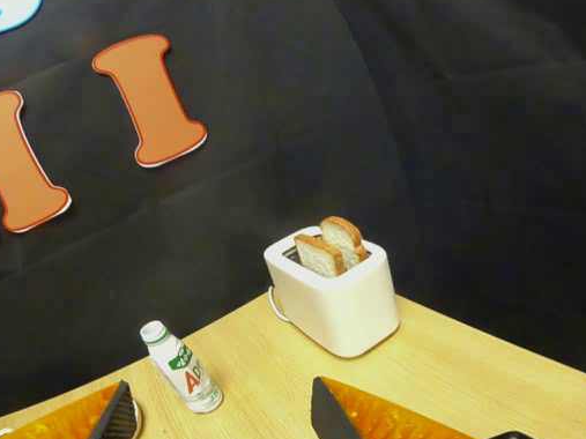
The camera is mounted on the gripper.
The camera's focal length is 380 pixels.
Q: Determine whether the bottle at (183, 365) is positioned farther from the camera than the point at (14, 114).
A: no
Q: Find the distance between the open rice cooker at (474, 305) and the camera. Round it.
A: The camera can't see the open rice cooker from here.
Q: Locate a toaster and estimate the distance from the camera (centimetres).
A: (333, 299), 48cm
Q: How much is the distance from the point at (198, 134) to the point at (235, 275)? Round it.
A: Straight line: 37cm.
Q: Estimate how far from the lens the point at (204, 333) is. Round it.
A: Depth: 74cm.
